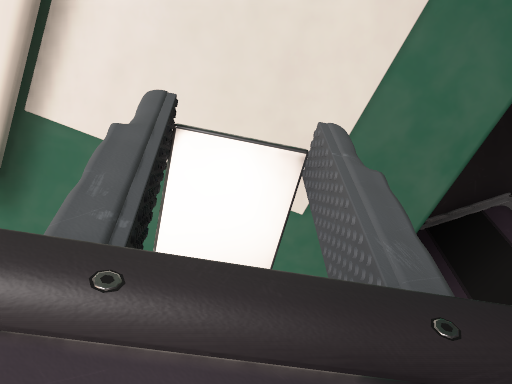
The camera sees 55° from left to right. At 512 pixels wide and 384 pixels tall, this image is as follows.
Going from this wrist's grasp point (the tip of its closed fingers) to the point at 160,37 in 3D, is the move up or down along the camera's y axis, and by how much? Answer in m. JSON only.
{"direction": "up", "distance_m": 0.109}

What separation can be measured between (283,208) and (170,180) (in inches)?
1.82

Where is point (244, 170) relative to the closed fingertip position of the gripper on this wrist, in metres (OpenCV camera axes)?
(0.001, 0.012, 0.004)

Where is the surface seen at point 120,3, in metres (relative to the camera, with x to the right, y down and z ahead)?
(-0.109, -0.152, 0.396)

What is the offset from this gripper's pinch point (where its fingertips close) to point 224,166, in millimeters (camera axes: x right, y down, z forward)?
(-7, 11, 3)

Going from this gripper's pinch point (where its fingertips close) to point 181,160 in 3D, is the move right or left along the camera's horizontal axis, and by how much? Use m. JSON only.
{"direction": "left", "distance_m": 0.023}

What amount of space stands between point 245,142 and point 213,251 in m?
0.052

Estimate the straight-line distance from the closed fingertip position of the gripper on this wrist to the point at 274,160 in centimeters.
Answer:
1.5

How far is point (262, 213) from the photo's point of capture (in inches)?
7.83

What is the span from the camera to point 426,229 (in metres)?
1.105

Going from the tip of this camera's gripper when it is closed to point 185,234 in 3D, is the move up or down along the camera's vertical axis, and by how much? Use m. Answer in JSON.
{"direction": "down", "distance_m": 0.038}

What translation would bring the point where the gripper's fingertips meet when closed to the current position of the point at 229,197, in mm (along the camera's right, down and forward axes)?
(-5, 23, 10)

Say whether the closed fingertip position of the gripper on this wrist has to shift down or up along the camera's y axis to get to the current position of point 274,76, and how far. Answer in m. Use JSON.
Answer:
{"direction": "up", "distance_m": 0.081}

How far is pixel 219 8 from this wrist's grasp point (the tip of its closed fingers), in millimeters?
254

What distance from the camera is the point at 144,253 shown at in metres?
0.075

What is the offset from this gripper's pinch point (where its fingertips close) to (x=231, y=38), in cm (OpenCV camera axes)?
(-1.6, -10.9, 22.9)

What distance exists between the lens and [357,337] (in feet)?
0.225

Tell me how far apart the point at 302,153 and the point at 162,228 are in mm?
65

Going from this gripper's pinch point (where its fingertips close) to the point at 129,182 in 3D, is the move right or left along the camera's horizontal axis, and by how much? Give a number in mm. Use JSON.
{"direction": "left", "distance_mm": 24}

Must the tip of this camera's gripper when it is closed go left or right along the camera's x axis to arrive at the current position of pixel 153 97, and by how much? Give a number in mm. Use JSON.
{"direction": "left", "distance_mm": 29}
